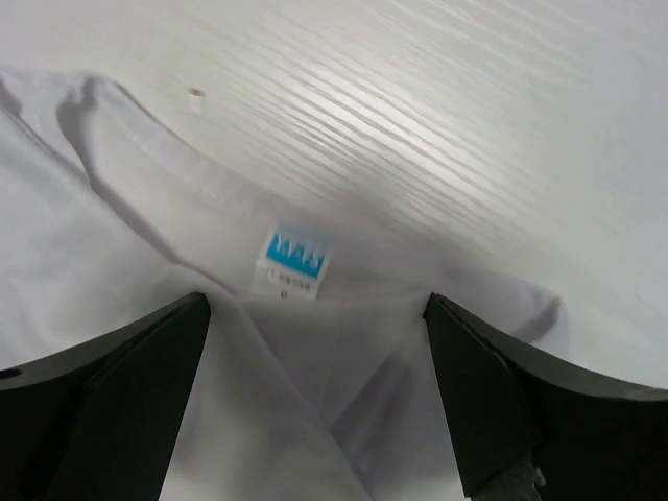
(1) Distance from the end of the fingers to the collar at column 209, row 183, please.
(a) 59 millimeters
(b) 30 millimeters
Solution: a
